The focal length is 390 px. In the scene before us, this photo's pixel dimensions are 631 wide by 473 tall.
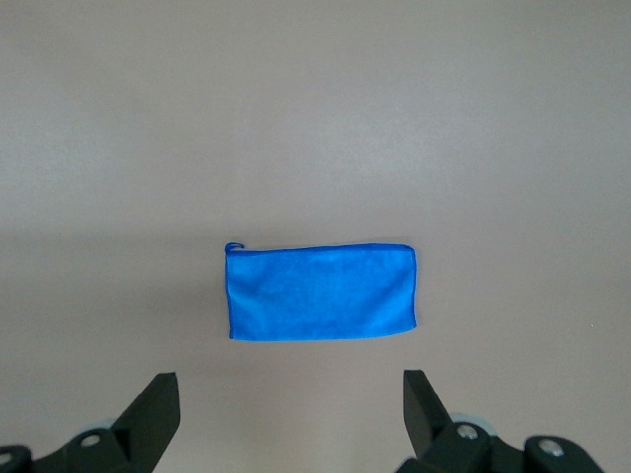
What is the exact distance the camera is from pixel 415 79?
1.857 ft

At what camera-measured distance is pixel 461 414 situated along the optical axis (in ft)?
2.088

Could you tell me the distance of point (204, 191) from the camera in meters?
0.596

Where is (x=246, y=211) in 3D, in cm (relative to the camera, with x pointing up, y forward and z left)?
(3.9, 59.9, 10.7)

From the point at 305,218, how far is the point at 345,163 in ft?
0.342

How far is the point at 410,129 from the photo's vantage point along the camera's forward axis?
0.576 metres

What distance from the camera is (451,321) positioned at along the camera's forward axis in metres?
0.619

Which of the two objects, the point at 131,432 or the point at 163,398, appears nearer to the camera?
the point at 131,432

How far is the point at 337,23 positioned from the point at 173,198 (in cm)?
35.8

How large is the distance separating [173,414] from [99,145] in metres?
0.559

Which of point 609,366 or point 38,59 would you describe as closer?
point 38,59

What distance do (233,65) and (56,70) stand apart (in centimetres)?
26.6

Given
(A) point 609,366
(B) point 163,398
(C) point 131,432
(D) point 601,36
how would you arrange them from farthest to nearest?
1. (A) point 609,366
2. (D) point 601,36
3. (B) point 163,398
4. (C) point 131,432

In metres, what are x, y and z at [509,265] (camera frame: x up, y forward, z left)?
(-0.046, 0.605, -0.306)

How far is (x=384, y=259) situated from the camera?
600 mm

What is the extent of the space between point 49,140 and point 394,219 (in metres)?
0.545

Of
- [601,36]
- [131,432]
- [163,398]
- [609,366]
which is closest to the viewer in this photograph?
[131,432]

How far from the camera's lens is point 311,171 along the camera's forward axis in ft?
1.930

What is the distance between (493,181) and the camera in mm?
586

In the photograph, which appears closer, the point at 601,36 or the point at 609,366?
the point at 601,36

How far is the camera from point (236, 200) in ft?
1.958

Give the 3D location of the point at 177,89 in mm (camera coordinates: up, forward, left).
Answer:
(219, 574, 206)

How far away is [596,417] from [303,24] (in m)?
0.791
